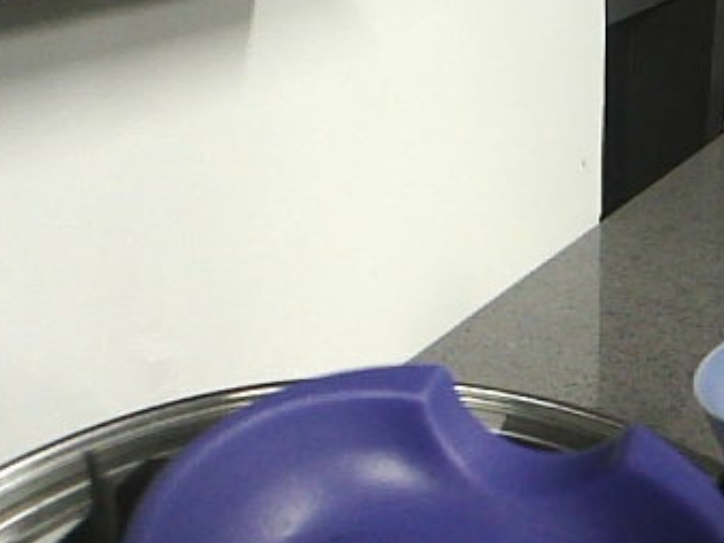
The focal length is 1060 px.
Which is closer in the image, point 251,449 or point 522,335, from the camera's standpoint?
point 251,449

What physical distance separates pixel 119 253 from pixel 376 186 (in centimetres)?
19.3

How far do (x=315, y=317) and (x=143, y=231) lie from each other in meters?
0.151

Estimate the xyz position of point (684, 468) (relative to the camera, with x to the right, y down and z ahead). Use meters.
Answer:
(0.031, 0.019, 0.101)

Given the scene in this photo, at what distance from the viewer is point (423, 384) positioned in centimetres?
11.1

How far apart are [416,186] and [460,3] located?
0.402ft

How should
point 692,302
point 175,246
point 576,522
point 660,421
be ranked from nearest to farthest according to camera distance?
point 576,522
point 175,246
point 660,421
point 692,302

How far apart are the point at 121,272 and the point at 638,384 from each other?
13.52 inches

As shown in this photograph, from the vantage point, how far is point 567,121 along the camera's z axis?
835 millimetres

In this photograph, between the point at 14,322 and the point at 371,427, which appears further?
the point at 14,322

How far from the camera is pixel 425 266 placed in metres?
0.729

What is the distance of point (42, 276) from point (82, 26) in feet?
0.366

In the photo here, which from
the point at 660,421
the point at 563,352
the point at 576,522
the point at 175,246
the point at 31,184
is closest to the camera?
the point at 576,522

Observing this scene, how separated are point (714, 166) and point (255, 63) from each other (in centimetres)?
61.0

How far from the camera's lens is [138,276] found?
0.532 metres

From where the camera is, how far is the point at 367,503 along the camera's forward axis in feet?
0.341

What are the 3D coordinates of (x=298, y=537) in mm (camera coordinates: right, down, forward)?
(-6, 25, 102)

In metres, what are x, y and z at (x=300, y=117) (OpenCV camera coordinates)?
(-0.034, -0.086, 0.593)

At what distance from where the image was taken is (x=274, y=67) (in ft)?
1.866

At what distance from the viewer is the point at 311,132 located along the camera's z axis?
604 millimetres

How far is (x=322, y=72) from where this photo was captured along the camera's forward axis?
0.598 meters

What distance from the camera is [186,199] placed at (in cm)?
54.4
